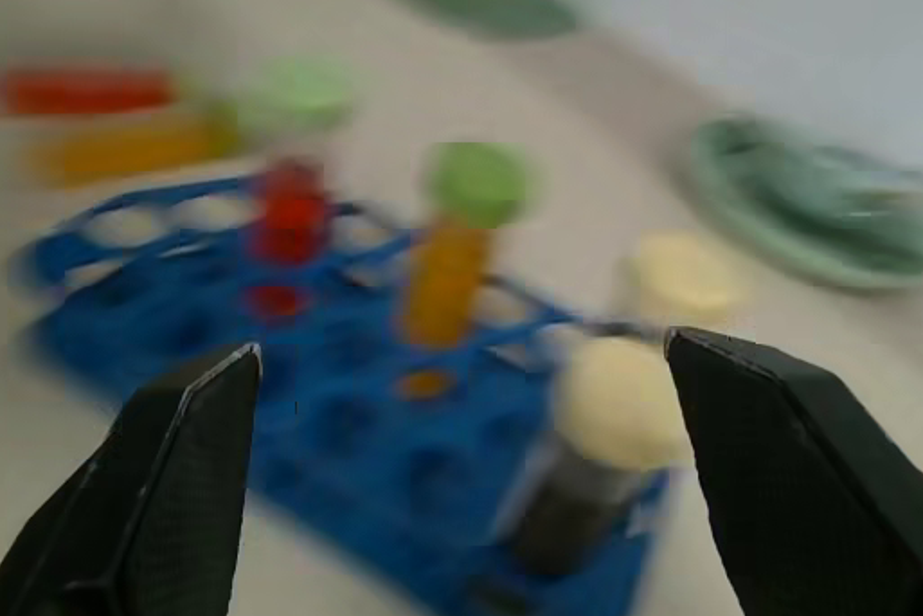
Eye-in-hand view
Input: How far is the blue rack at pixel (400,481) located from the green cap at pixel (479,181)? (Unit: m)
Output: 0.096 m.
Input: How far away does the blue rack sit from the point where this was shot? (Unit: m)
Output: 0.224 m.
Input: Determine whether the green cap at pixel (479,181) is narrower than 0.01 m. (yes/no)
Output: No.
